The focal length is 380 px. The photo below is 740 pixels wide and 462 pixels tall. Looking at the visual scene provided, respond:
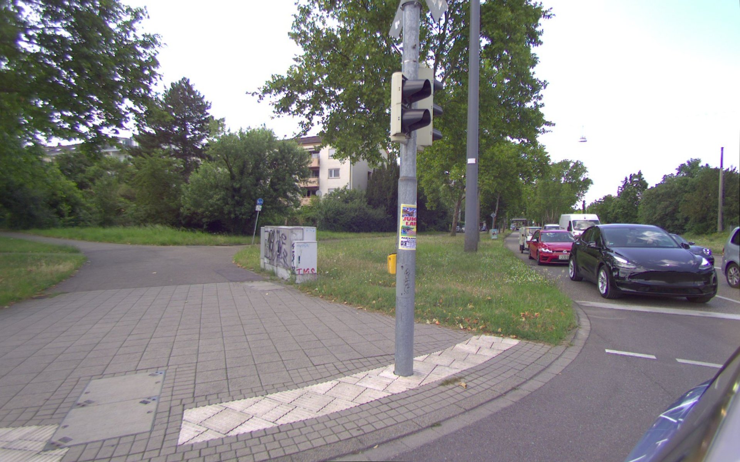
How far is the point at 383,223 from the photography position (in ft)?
161

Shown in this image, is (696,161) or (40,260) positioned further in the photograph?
(696,161)

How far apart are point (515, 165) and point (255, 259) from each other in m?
30.6

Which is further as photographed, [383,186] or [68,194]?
[383,186]

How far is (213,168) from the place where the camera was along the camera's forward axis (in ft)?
89.0

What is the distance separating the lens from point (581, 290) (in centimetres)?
919

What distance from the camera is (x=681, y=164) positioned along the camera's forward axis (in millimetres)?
57969

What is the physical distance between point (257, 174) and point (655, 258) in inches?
1012

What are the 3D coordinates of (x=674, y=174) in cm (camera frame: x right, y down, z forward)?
(4894, -796, 6055)

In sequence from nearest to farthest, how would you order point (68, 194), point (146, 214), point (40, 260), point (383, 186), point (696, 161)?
point (40, 260) → point (146, 214) → point (68, 194) → point (383, 186) → point (696, 161)

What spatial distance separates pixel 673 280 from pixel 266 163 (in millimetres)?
28268

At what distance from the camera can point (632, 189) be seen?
256ft

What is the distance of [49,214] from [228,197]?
20.1 metres

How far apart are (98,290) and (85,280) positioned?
6.40 ft

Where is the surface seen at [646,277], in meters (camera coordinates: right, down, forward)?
(5.60, 0.98, 7.62)

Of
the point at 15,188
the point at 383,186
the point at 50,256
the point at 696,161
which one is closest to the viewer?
the point at 50,256

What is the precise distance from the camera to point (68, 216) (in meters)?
37.0

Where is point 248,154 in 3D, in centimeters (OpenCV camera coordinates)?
(-957, -571, 3149)

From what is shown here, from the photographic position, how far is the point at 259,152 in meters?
30.7

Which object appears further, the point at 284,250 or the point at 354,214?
the point at 354,214

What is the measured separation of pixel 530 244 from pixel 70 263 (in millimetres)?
18902

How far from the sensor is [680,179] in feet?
182

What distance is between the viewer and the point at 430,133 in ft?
13.5
